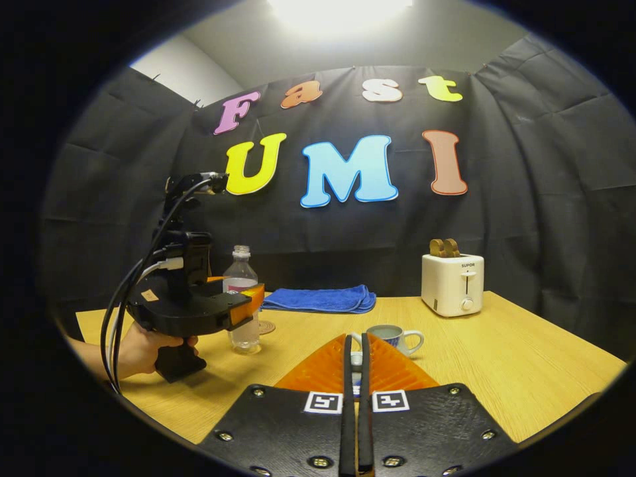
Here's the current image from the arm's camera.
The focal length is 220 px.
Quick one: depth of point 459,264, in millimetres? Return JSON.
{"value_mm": 388}

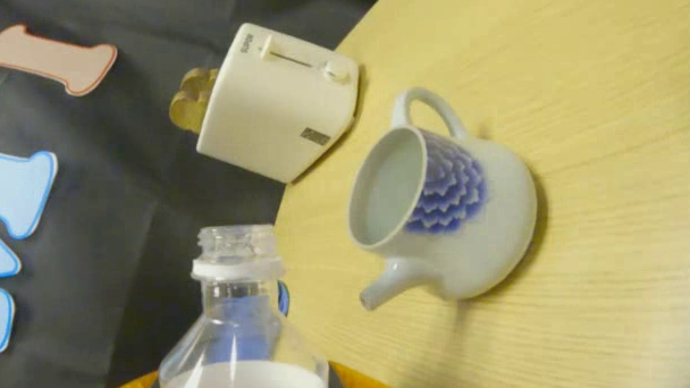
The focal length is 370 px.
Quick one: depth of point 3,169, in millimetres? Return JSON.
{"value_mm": 379}

